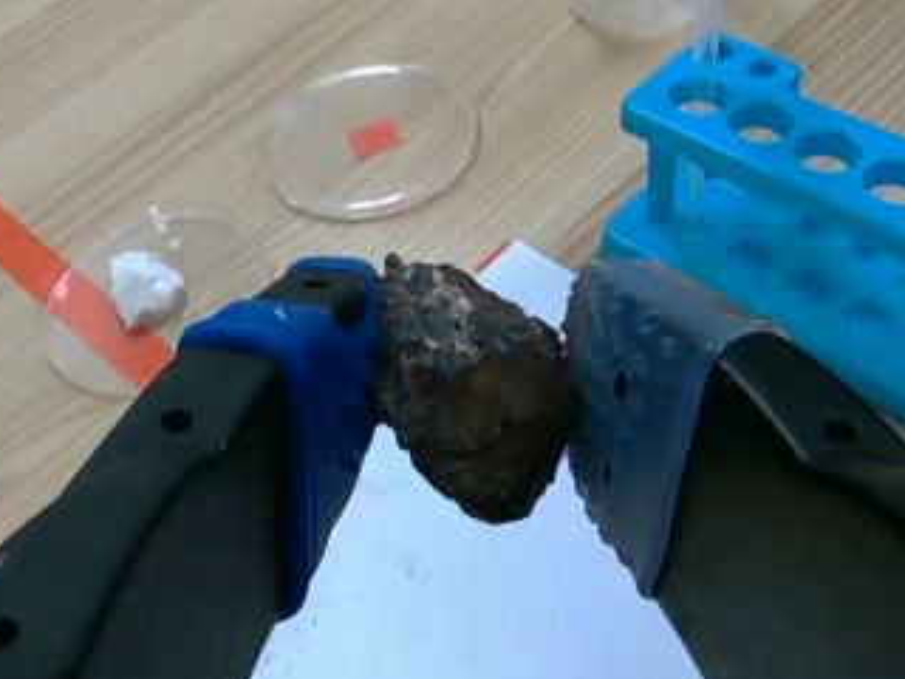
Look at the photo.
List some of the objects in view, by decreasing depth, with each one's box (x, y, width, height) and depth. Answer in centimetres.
1. clear petri dish: [266, 62, 212, 159], 47.1 cm
2. clear petri dish: [37, 207, 235, 189], 42.5 cm
3. white powder: [107, 252, 80, 79], 41.8 cm

